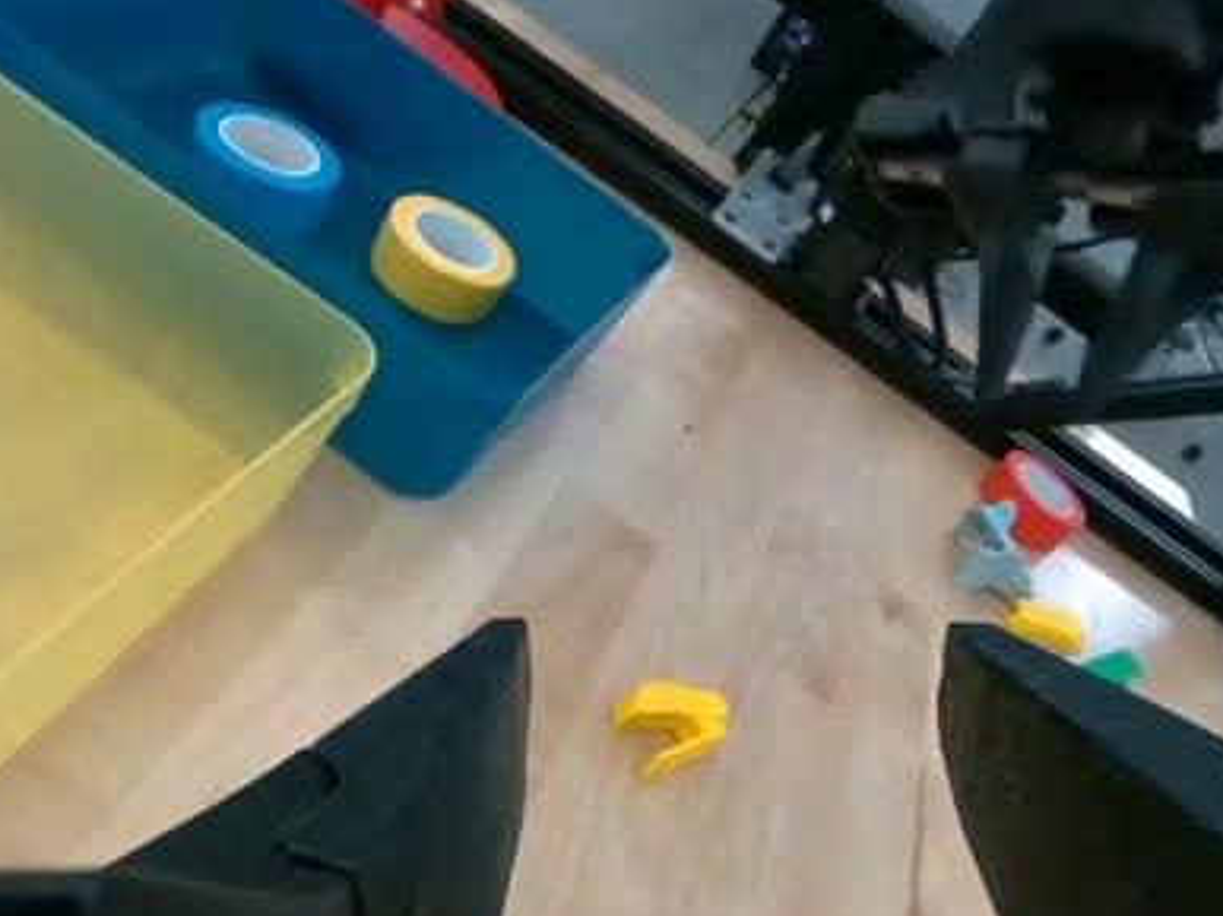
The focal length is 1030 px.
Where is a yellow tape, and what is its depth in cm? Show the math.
Position in the image: (441, 258)
Edges: (381, 231), (506, 293)
Apparent size = √((506 - 381)² + (293 - 231)²) = 140 px
True size ≈ 5.9 cm
Depth = focal length × true size / apparent size = 1030 × 5.9 / 140 = 43.4 cm
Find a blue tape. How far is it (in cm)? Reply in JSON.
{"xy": [267, 147], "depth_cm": 43.6}
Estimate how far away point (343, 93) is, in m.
0.500
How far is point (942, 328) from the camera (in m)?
0.686
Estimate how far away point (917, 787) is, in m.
0.413
